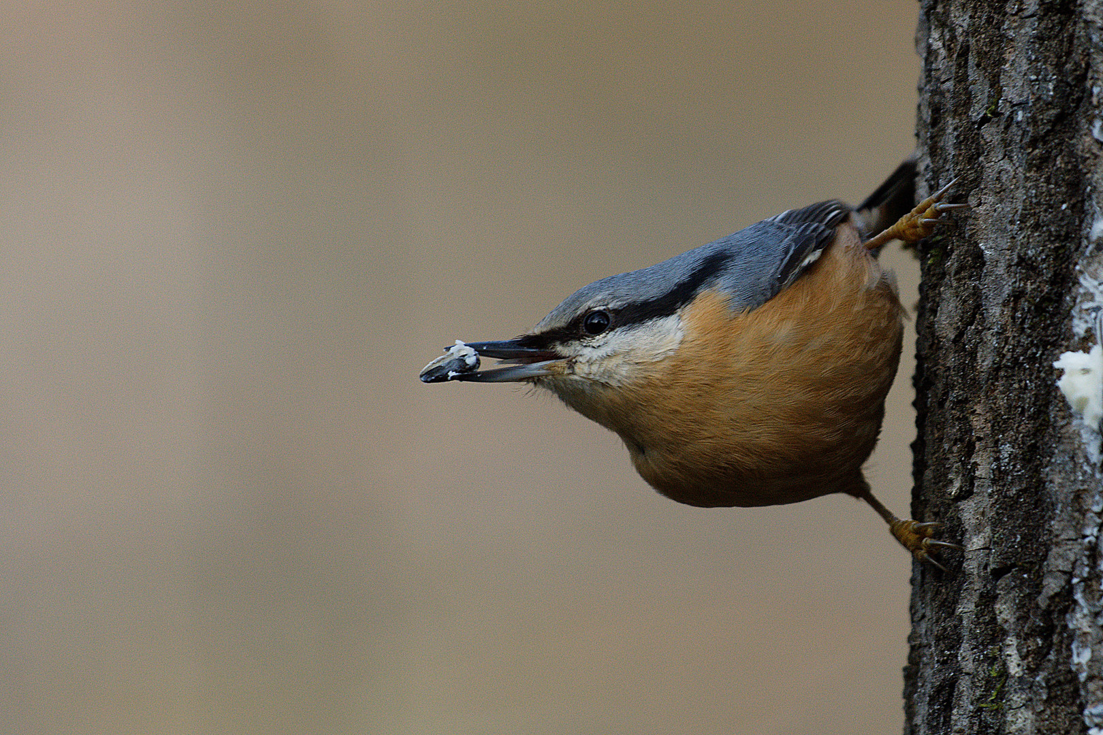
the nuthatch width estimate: 5 centimetres
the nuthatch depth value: 25 centimetres
